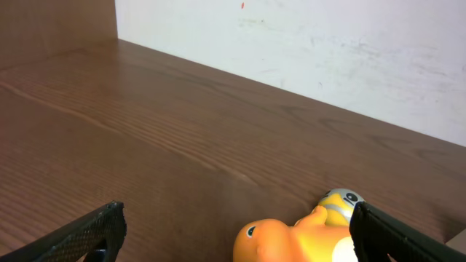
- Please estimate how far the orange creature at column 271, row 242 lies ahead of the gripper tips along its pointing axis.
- Around 6.5 cm to go.
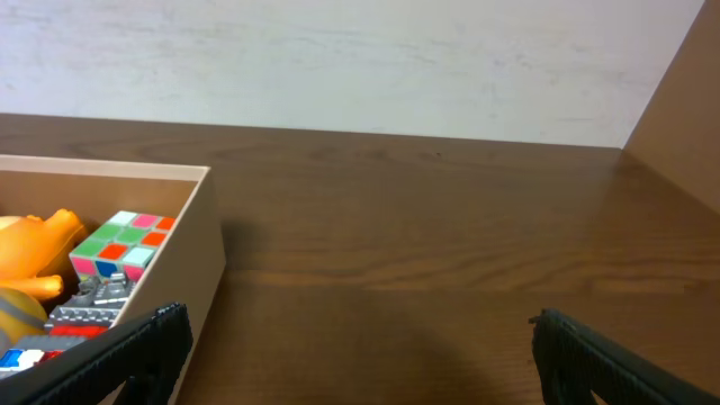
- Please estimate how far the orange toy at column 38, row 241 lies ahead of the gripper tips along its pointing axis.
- Around 13.6 cm to go.
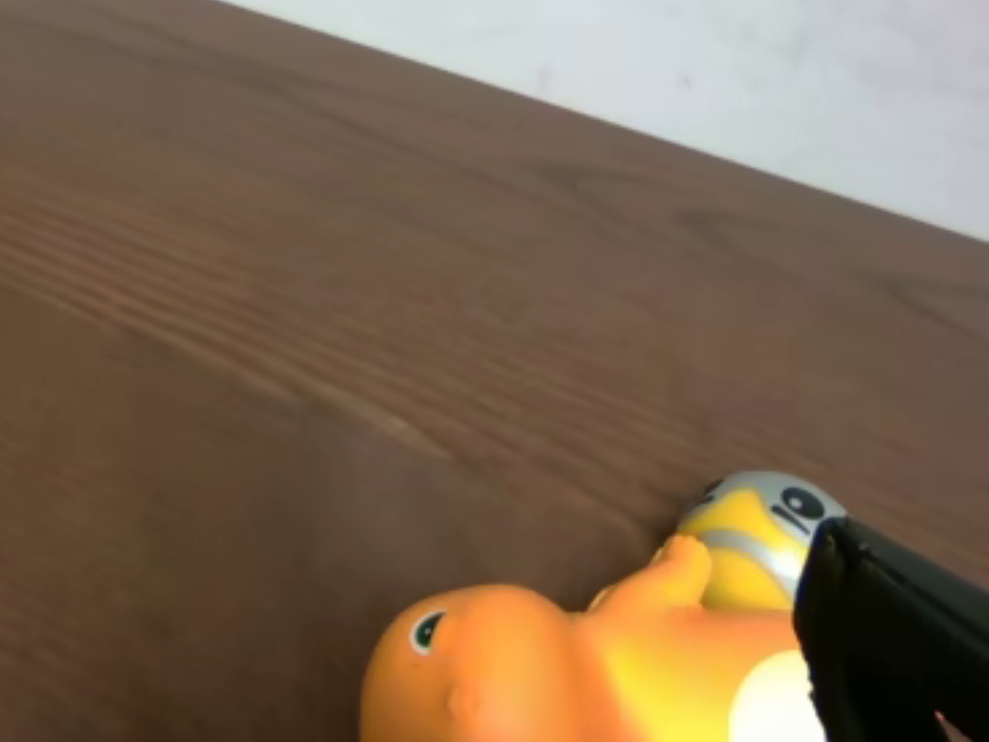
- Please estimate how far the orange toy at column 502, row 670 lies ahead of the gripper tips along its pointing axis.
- Around 6.5 cm to go.
